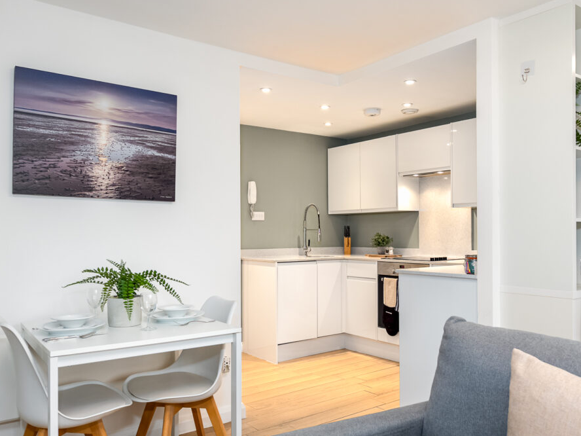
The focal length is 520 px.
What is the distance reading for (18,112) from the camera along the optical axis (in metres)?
2.82

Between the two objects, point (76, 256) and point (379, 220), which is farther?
point (379, 220)

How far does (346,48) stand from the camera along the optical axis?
3.65 m

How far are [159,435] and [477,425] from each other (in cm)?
232

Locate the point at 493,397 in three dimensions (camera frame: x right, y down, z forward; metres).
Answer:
(0.58, 0.51, 1.42)

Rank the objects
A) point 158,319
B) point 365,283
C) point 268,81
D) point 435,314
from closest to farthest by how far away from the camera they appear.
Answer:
point 158,319 < point 435,314 < point 268,81 < point 365,283

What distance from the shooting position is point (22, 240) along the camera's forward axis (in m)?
2.84

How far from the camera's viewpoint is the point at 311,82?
13.6 ft

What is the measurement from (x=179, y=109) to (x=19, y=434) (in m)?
2.08

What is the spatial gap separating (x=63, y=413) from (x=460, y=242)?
13.5ft

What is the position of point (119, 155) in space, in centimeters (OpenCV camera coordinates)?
(-99, -36, 310)

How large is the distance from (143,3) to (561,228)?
2617 mm

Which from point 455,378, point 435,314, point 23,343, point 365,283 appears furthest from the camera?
point 365,283

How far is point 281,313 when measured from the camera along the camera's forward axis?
193 inches

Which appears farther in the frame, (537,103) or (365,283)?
(365,283)

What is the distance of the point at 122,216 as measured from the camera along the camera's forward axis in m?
3.15

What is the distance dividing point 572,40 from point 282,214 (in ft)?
11.9

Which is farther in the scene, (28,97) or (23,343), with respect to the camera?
(28,97)

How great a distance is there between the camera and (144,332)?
245 centimetres

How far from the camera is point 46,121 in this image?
289 cm

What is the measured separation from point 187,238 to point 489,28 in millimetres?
2271

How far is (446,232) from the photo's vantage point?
533 centimetres

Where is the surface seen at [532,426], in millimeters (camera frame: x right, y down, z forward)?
(567, 489, 1164)
